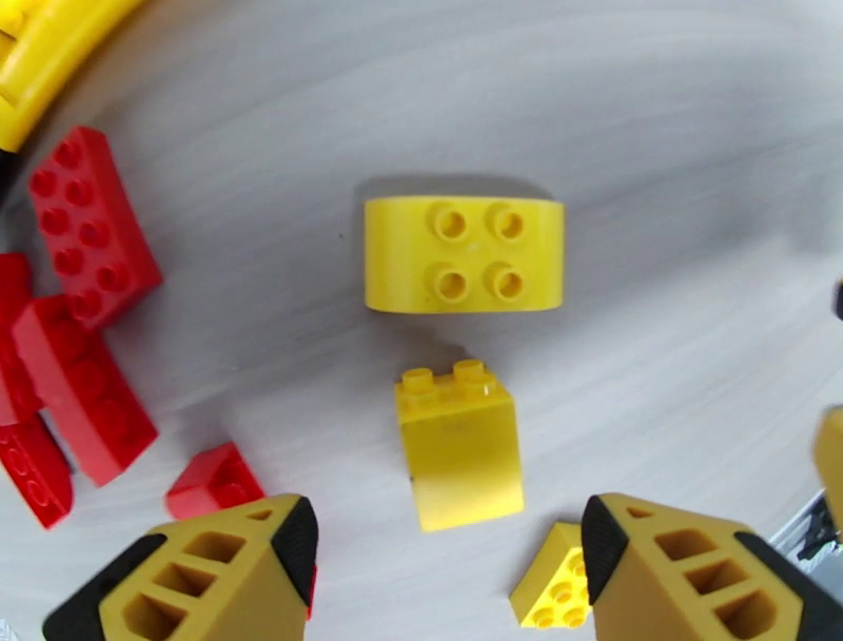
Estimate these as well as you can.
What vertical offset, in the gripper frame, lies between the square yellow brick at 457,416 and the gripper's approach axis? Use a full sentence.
In the gripper's own frame, the square yellow brick at 457,416's up/down displacement from the approach line is 0.01 m up.

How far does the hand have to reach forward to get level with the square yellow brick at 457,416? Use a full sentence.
Ignoring sideways offset, the square yellow brick at 457,416 is ahead of the fingertips along the gripper's axis by 0.03 m.

